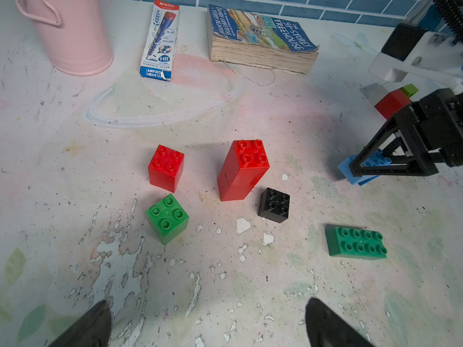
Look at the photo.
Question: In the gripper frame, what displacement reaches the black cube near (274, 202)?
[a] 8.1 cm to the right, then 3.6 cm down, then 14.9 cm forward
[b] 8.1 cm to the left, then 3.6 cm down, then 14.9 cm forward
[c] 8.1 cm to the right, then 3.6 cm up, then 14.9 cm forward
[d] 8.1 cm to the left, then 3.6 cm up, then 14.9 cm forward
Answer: a

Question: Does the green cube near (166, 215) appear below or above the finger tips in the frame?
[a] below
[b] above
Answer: b

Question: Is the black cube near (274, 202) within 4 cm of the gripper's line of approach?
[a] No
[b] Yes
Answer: a

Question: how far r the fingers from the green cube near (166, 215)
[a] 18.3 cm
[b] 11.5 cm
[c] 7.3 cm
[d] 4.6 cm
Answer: b

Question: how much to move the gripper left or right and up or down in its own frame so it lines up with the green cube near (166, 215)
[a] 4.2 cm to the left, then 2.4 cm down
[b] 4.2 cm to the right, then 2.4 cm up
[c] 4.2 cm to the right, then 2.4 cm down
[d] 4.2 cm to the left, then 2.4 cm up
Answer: a

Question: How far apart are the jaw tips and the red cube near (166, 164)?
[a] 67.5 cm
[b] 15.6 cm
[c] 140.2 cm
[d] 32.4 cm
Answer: b

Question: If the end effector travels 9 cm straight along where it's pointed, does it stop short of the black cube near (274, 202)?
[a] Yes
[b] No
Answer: a

